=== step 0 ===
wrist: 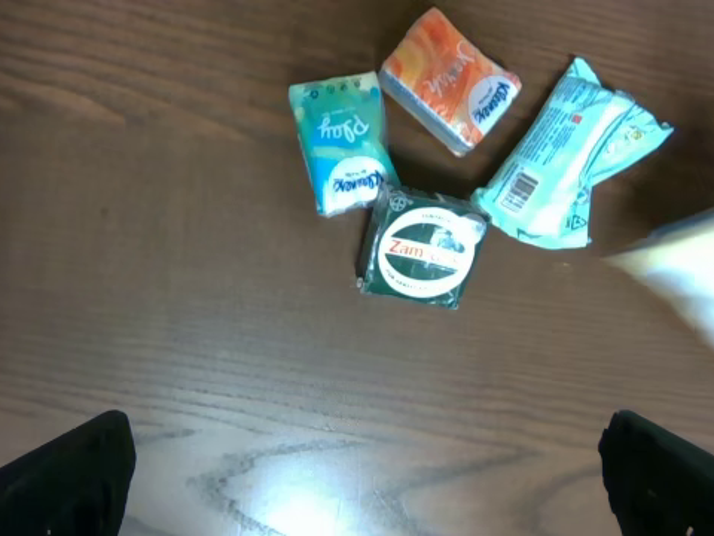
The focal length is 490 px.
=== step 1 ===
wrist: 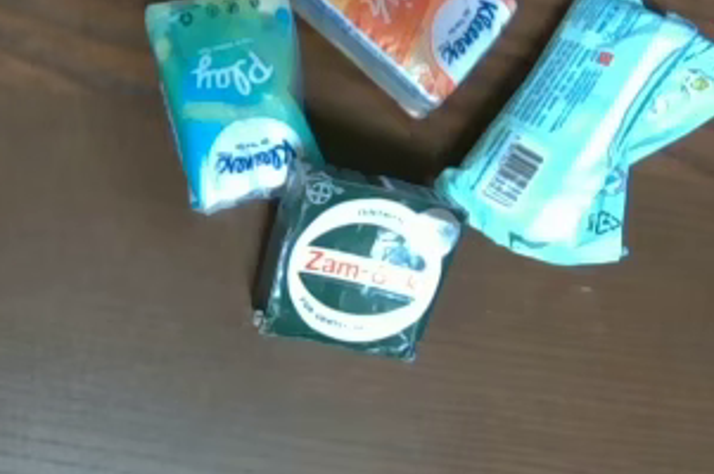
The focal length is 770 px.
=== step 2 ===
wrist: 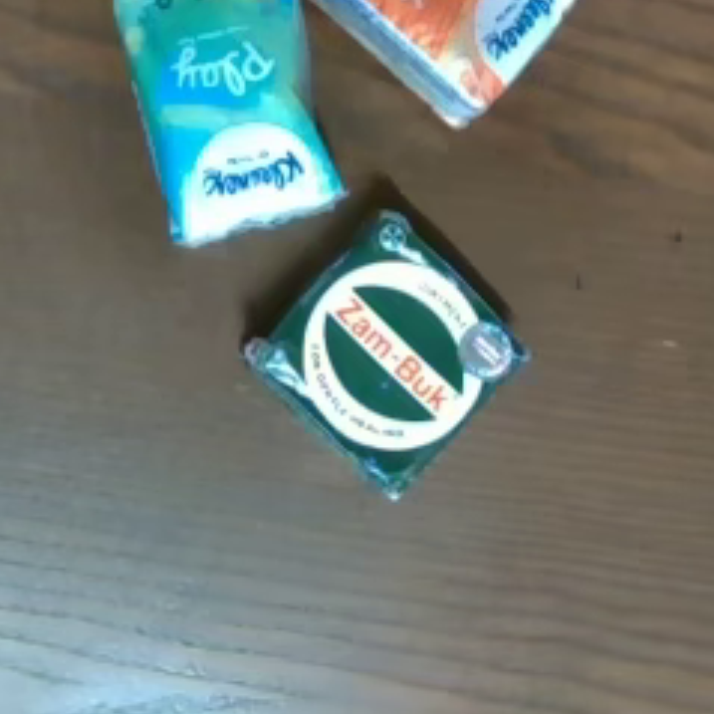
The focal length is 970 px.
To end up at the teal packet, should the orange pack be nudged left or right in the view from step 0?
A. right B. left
A
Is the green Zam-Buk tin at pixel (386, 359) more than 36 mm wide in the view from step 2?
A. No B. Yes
B
